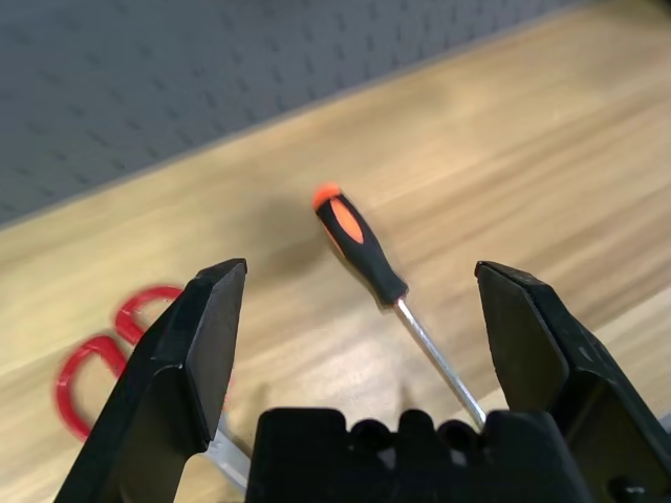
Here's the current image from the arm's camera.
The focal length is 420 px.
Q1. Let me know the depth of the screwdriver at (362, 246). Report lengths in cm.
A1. 25.0 cm

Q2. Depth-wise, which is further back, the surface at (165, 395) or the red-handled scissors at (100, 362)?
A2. the red-handled scissors at (100, 362)

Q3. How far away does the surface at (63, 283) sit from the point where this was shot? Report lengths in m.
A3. 0.260 m

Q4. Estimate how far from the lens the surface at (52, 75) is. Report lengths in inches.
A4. 8.4 in

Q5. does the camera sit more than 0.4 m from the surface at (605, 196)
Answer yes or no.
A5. no

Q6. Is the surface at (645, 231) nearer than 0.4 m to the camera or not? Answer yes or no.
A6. yes

